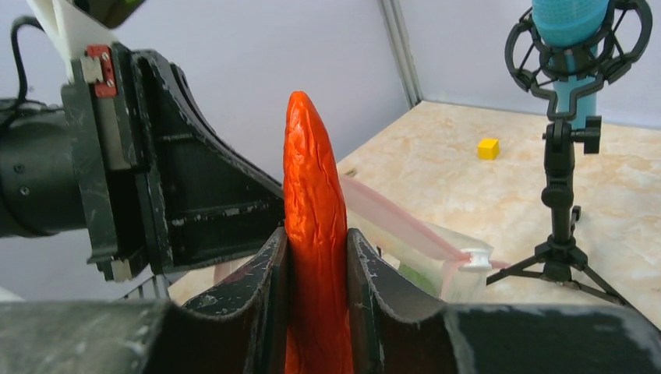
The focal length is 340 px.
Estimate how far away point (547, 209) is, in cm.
44.1
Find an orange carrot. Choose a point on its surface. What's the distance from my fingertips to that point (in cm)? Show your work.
Where the fingertips would meet: at (321, 235), depth ≈ 14.9 cm
Orange carrot: at (315, 208), depth ≈ 12.4 cm
Forward = object depth - fingertip depth = 12.4 - 14.9 = -2.5 cm
Right of the fingertips ≈ -0.2 cm
Down from the fingertips ≈ -1.3 cm
Straight-line distance = √(forward² + right² + down²) = √((-2.5)² + (-0.2)² + (-1.3)²) = 2.8 cm
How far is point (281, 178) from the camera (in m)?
0.761
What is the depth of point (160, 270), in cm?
15.4
